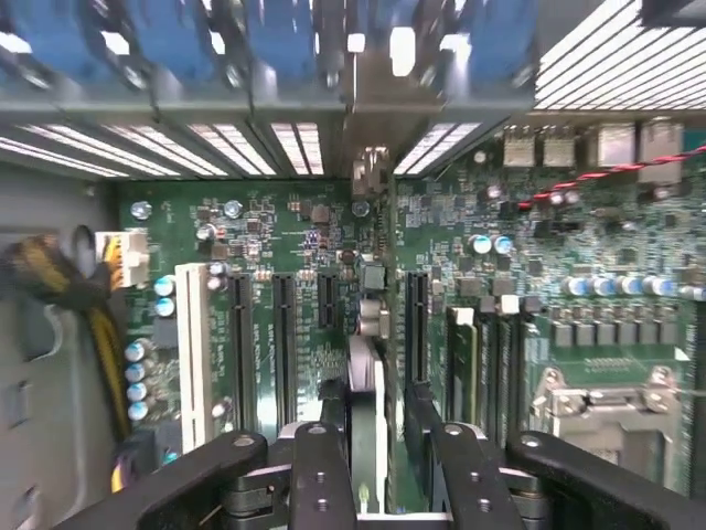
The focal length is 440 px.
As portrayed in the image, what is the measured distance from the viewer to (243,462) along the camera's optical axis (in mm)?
93

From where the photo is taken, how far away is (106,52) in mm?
85

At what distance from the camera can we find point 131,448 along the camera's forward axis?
0.191 m

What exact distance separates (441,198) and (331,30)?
0.126 m

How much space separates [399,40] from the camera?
0.296 ft

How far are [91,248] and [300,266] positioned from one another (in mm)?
92

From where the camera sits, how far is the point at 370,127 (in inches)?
4.38

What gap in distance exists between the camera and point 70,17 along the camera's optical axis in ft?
0.248

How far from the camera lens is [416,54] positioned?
0.092 meters

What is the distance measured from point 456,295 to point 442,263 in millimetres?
16

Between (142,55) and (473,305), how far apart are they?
6.56 inches

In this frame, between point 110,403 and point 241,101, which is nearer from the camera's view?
point 241,101

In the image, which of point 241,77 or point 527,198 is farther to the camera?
point 527,198

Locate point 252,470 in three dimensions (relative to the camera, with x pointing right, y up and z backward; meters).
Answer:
(-0.022, -0.044, -0.096)

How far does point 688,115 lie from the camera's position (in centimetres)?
17.2

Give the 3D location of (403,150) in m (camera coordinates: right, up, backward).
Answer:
(0.017, 0.039, -0.140)

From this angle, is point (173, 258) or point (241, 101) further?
point (173, 258)
